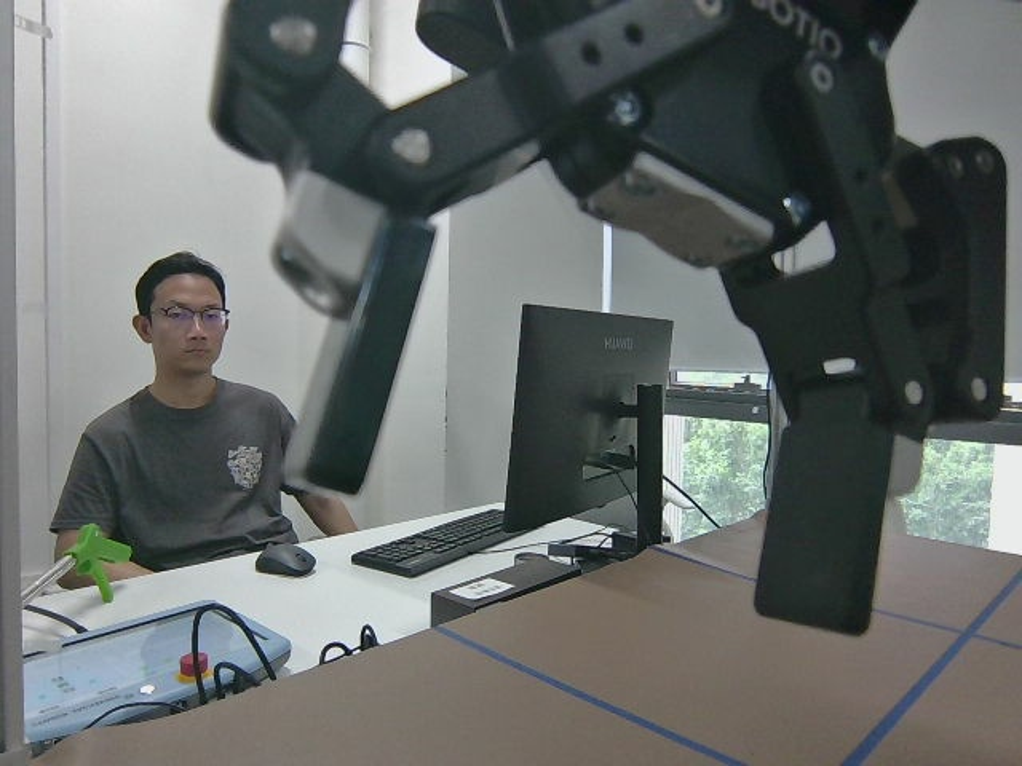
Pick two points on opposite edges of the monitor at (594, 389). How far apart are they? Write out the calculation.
Real size ≈ 31.3 cm
Edges: (583, 511), (601, 314)
Size in the image = √((601 - 583)² + (511 - 314)²) = 198 px
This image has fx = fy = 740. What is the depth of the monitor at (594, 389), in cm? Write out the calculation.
Depth = focal length · real size / size in the image = 740 · 31.3 / 198 = 117.0 cm
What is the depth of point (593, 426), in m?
1.170
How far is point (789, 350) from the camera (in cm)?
14.7
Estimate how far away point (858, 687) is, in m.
0.650
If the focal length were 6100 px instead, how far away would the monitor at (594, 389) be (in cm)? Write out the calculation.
Depth = focal length · real size / size in the image = 6100 · 31.3 / 198 = 964.3 cm
